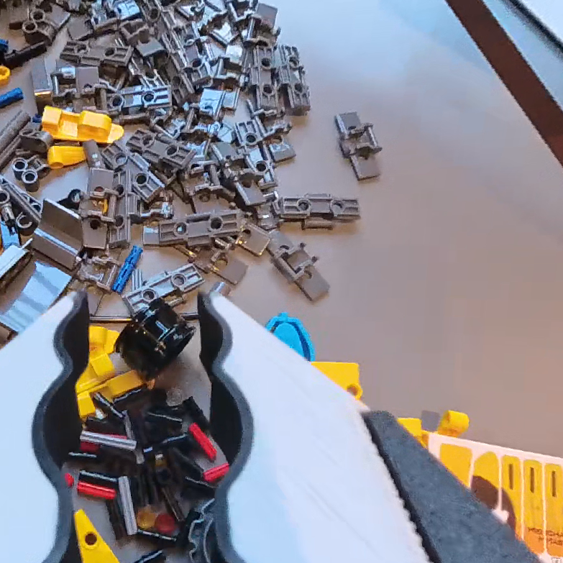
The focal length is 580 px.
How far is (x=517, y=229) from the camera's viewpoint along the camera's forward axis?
32.5cm

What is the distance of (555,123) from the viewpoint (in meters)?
0.358

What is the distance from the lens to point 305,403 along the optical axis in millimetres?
100

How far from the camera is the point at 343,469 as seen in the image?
0.086 meters

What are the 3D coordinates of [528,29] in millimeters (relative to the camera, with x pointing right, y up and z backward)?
(126, 132, -381)

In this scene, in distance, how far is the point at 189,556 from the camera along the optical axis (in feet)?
0.719

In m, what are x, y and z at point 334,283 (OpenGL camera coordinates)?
(0.021, -0.005, -0.288)

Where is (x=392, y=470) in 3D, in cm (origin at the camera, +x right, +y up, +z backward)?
(1.5, -2.9, -8.8)

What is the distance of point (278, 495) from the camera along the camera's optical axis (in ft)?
0.260

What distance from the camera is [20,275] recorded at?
0.782 ft

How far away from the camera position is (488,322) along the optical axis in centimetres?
30.0

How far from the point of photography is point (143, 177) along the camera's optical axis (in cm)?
27.4
